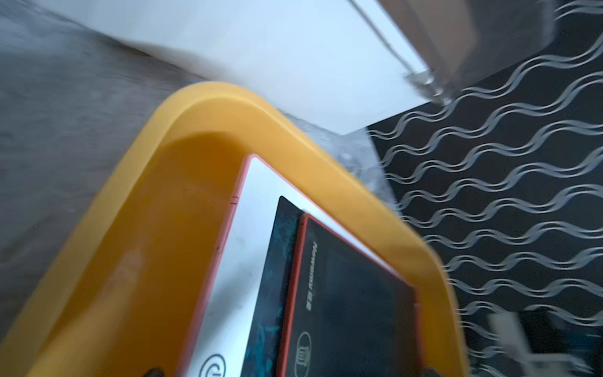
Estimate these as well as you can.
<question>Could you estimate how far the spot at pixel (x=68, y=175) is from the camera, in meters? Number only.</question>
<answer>0.128</answer>
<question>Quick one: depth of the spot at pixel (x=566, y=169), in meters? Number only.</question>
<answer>0.379</answer>
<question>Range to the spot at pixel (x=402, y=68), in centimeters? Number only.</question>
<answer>21.3</answer>
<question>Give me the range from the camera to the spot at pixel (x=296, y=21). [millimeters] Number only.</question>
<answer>153</answer>
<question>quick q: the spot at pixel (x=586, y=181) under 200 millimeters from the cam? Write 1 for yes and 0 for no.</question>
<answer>0</answer>
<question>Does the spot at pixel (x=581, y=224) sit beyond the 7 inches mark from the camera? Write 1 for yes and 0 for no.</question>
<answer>1</answer>
